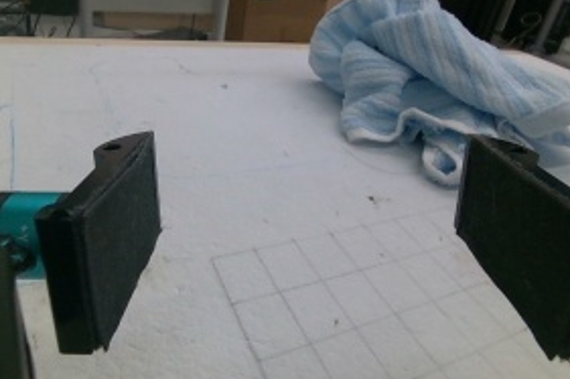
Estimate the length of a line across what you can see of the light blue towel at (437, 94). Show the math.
Physical size ≈ 20.8 cm
Edges: (317, 24), (559, 165)
Size in the image = √((559 - 317)² + (165 - 24)²) = 280 px
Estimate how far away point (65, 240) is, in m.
0.065
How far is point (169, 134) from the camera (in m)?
0.263
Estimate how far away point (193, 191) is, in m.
0.217
